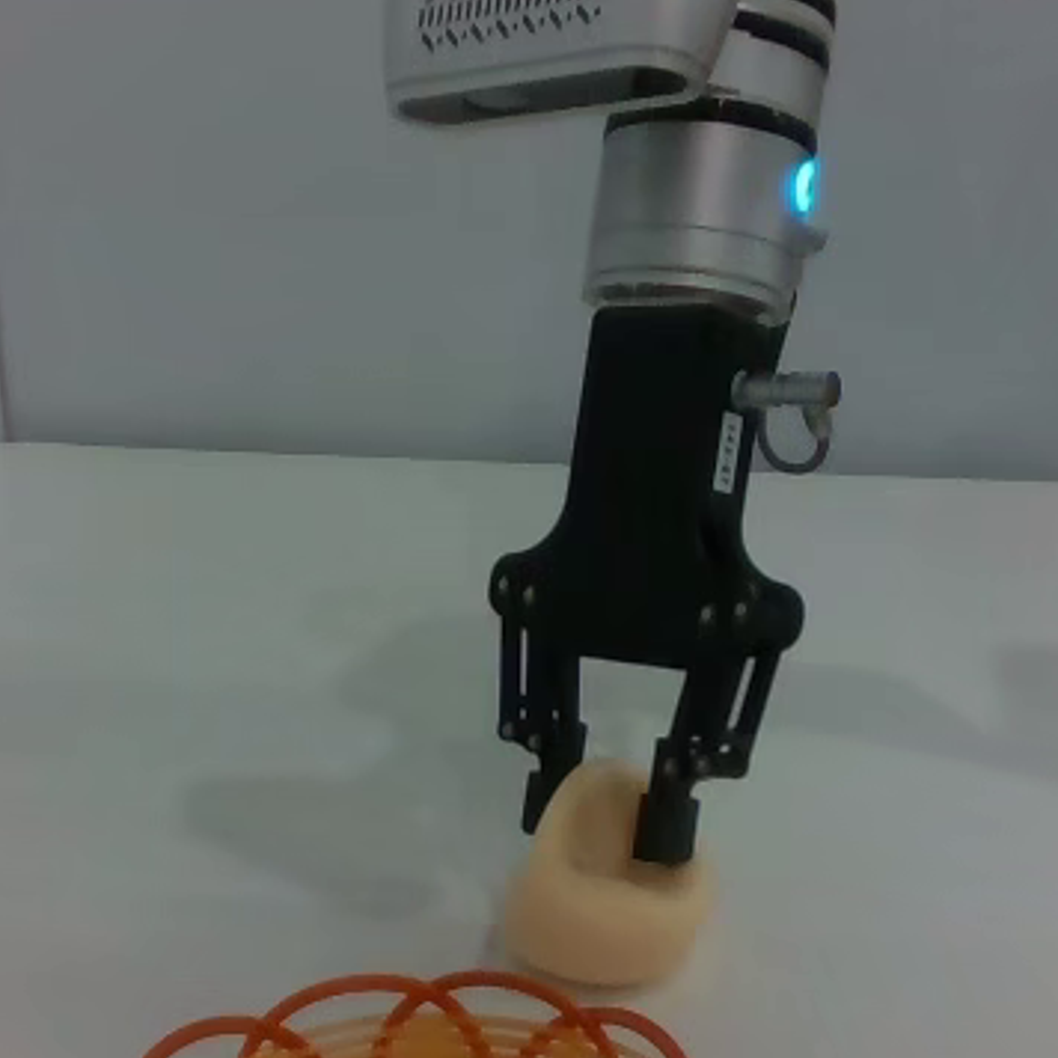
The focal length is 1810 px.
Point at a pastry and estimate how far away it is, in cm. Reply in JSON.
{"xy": [604, 910], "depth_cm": 48.0}
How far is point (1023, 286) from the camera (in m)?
0.864
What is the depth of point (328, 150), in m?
0.875
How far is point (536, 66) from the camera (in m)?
0.387
